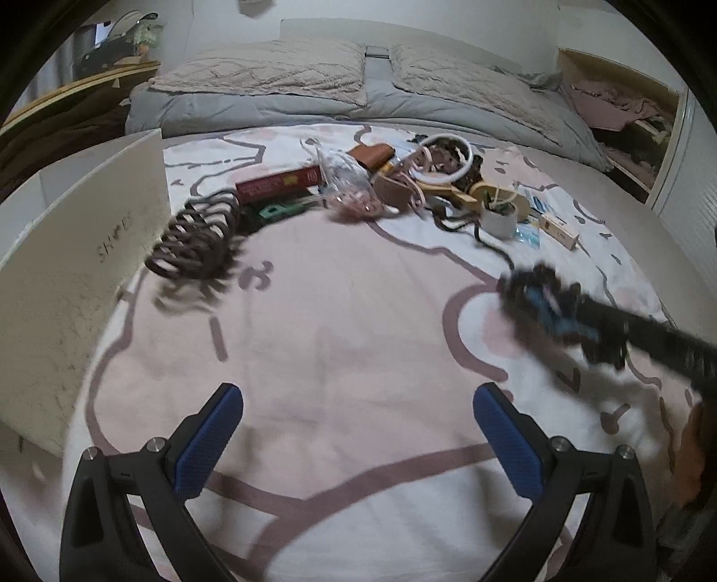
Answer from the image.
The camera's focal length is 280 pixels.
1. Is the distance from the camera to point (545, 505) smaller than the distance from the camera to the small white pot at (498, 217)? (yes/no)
Yes
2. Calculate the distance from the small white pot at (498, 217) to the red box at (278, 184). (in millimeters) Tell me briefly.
Somewhere around 227 mm.
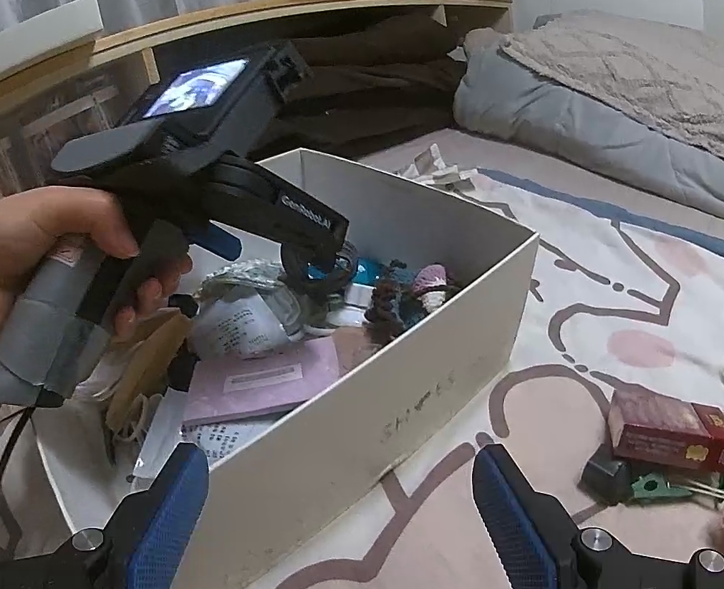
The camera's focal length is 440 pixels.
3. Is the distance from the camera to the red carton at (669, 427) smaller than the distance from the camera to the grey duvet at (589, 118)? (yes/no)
Yes
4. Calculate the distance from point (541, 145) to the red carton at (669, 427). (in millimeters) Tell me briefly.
Somewhere around 666 mm.
